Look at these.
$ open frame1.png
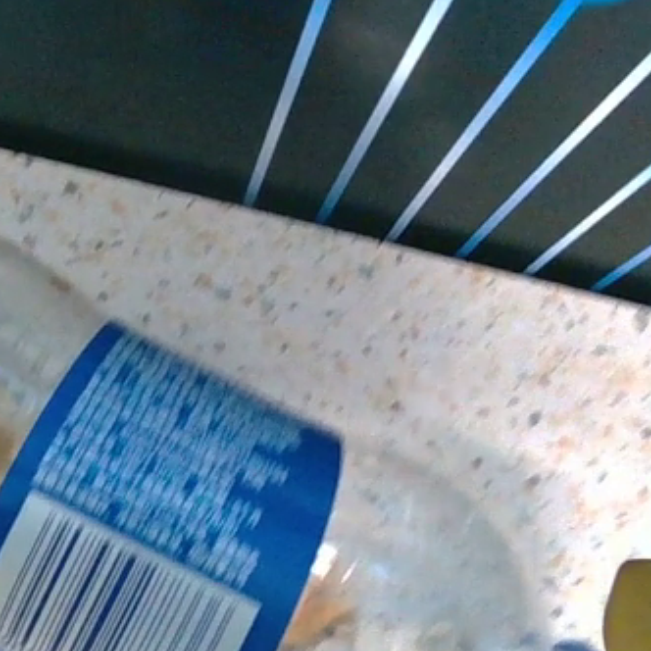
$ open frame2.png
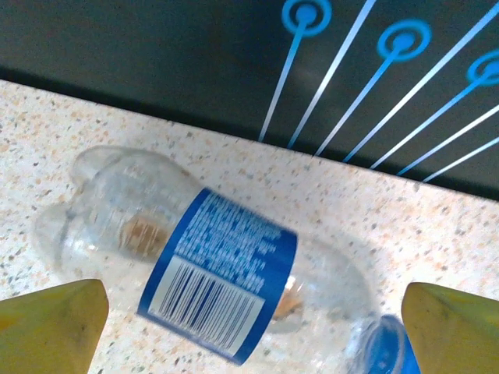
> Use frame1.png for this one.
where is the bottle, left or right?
left
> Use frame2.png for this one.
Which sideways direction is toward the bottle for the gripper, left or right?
left
